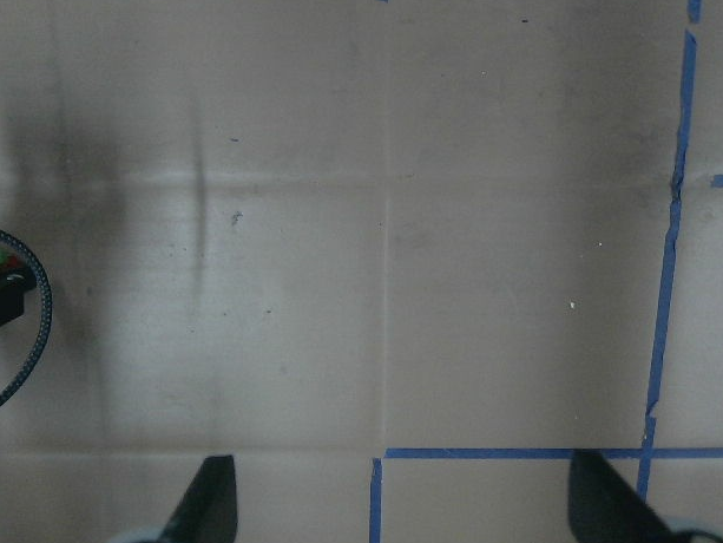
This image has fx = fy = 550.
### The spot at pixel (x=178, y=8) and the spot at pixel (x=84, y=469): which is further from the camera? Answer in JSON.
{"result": "spot at pixel (x=84, y=469)"}

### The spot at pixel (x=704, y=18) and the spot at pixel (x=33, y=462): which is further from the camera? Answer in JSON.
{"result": "spot at pixel (x=33, y=462)"}

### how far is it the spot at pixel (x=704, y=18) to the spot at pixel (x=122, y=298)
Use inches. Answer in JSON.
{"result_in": 20.1}

